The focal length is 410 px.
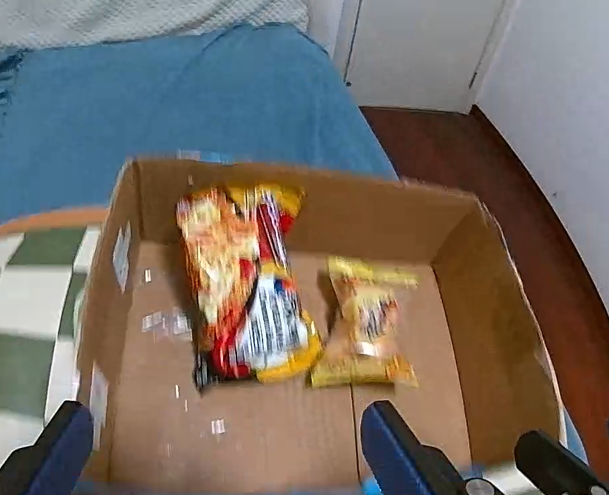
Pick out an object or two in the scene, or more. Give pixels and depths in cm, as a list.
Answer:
- open cardboard box [485, 267]: 37.2 cm
- smaller yellow snack bag [367, 324]: 33.8 cm
- red-and-yellow noodle packet [250, 287]: 31.1 cm
- blue bed [168, 113]: 102.3 cm

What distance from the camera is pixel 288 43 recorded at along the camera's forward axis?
1.329m

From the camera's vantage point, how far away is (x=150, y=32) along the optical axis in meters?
1.271

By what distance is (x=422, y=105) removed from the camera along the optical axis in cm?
210.8

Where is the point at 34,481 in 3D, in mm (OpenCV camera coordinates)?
(-57, 51, 65)

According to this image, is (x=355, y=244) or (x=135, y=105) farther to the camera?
(x=135, y=105)

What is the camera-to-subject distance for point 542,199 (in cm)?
182.3

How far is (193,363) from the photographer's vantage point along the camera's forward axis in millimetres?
317

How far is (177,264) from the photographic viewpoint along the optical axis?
1.208 feet

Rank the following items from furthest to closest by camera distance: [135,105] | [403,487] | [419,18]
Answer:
[419,18] > [135,105] > [403,487]

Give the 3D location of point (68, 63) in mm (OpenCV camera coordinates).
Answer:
(-740, -640, 1112)

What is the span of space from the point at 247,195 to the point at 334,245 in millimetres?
113

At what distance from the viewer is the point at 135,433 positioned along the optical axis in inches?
10.60

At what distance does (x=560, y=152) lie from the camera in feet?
5.439

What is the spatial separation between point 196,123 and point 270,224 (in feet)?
2.575

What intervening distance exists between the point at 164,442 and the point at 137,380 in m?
0.055

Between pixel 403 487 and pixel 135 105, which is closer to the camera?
pixel 403 487

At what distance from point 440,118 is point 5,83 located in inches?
79.93
